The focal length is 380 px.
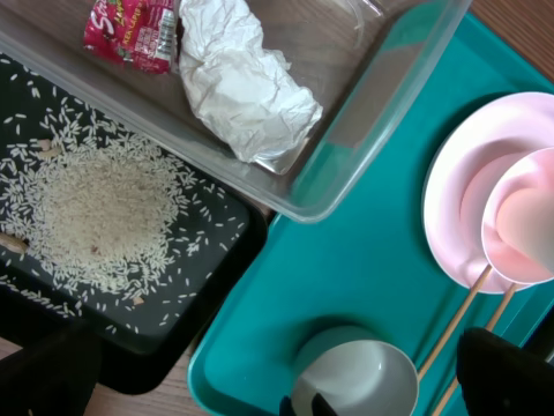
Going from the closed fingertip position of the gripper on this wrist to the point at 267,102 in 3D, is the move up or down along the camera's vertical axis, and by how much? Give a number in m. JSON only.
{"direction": "up", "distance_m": 0.106}

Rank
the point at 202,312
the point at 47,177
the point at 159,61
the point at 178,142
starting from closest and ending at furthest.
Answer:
the point at 178,142
the point at 159,61
the point at 47,177
the point at 202,312

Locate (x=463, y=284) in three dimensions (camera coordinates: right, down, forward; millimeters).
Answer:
(174, 72, 346)

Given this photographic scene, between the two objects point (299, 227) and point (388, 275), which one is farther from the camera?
point (388, 275)

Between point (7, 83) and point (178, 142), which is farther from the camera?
point (7, 83)

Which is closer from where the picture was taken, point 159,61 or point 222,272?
point 159,61

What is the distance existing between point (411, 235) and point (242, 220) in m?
0.158

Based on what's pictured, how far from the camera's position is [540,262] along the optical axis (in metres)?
0.304

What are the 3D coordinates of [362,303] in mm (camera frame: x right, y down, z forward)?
(82, 91, 357)

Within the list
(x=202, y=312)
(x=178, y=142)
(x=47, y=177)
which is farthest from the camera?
(x=202, y=312)

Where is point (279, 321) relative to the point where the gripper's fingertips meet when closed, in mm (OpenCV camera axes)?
(3, 72, 253)

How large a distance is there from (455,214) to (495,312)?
108 mm

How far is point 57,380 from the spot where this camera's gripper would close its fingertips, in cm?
4.9

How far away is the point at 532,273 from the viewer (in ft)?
1.080

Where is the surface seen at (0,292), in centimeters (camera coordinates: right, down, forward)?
(-22.2, 6.8, 30.0)

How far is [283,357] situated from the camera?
1.175ft

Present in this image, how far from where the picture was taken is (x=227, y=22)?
0.781 ft

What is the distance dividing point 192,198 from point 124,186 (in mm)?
53

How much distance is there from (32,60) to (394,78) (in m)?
0.205

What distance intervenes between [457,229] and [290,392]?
22.4cm

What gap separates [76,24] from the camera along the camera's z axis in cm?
26.7

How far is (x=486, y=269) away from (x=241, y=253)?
0.222 m

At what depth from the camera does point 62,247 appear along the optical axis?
0.987ft

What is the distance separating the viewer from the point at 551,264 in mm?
288

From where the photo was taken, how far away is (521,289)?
0.380 metres

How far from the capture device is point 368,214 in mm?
336

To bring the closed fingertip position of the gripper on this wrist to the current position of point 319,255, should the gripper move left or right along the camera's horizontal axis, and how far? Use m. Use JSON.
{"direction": "right", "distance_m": 0.038}
